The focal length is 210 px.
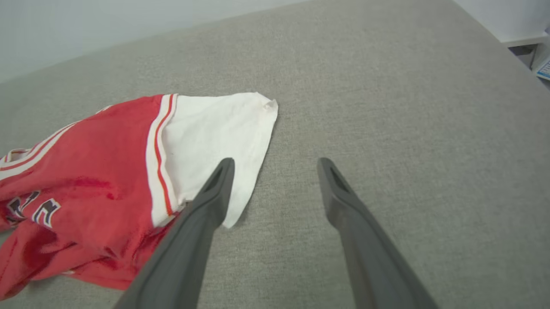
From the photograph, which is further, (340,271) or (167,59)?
(167,59)

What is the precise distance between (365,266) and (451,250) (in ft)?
0.42

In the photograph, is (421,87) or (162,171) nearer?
(162,171)

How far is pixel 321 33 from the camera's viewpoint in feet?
0.91

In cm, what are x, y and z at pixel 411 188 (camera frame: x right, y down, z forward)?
(10.9, 2.9, 16.4)

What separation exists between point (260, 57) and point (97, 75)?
270 millimetres

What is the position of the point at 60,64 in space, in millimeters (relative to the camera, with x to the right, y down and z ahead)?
(-423, -175, 394)

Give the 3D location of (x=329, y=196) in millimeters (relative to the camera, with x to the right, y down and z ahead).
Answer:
(23, 18, 87)

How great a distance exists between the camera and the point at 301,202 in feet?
0.57

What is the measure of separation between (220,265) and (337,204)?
0.405ft

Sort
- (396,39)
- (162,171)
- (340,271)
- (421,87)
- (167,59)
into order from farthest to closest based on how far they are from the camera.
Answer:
(167,59) > (396,39) > (421,87) > (162,171) > (340,271)

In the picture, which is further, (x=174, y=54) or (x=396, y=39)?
(x=174, y=54)

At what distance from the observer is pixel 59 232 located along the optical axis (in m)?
0.16

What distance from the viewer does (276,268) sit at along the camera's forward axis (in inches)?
6.12

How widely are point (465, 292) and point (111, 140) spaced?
300 mm

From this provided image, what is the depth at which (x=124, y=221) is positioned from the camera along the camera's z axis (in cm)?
15.5

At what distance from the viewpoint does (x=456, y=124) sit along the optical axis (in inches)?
7.24

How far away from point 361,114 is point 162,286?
0.20 metres

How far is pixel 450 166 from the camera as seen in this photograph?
0.548 ft

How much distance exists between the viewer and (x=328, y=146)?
0.625 feet

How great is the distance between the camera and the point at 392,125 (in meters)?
0.19

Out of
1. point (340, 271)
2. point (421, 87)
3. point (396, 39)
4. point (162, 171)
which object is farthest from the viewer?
point (396, 39)

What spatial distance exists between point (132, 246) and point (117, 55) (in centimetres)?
35.3
